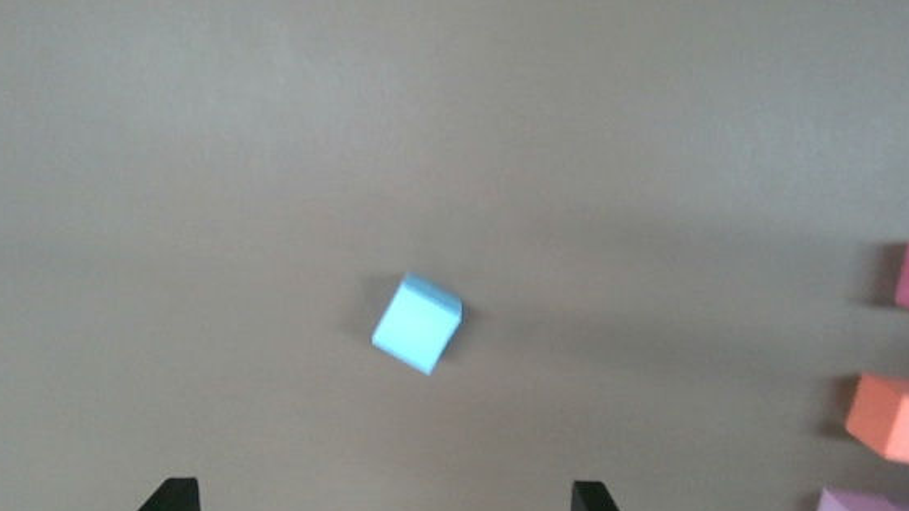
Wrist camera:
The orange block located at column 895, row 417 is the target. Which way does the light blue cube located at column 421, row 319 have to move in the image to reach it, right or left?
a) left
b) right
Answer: b)
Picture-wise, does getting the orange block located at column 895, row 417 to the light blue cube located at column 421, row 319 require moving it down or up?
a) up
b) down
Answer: a)
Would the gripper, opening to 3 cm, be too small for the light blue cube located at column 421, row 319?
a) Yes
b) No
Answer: a)
